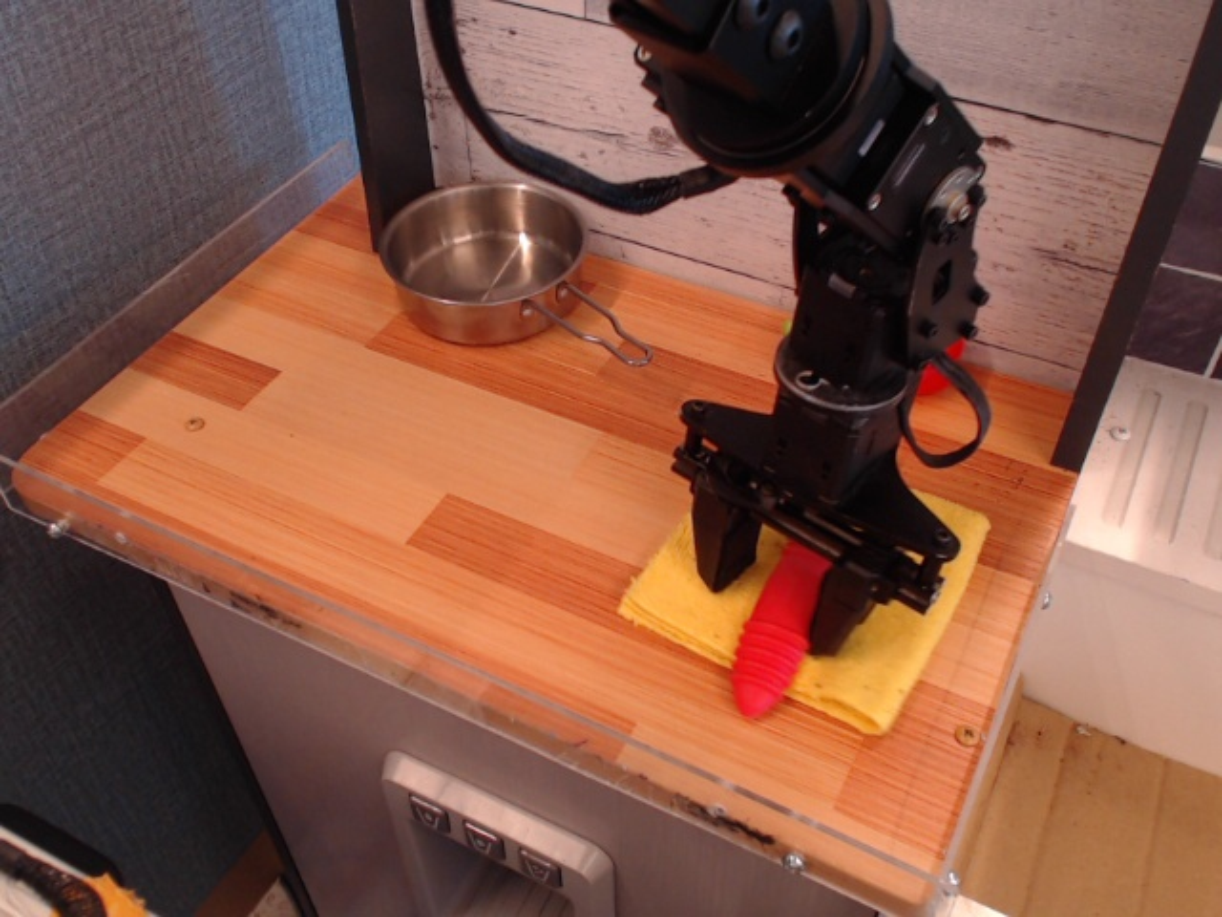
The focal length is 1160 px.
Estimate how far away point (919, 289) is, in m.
0.304
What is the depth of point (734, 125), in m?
0.237
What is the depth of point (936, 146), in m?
0.276
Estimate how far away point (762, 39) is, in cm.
21.4
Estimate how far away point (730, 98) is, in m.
0.230
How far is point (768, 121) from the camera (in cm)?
23.2
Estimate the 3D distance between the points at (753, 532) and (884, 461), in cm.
6.4
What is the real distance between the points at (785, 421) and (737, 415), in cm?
4.0
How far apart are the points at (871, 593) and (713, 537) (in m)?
0.061
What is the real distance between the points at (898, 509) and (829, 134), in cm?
16.7
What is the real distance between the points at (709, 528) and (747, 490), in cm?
2.0
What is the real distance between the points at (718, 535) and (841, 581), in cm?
4.8
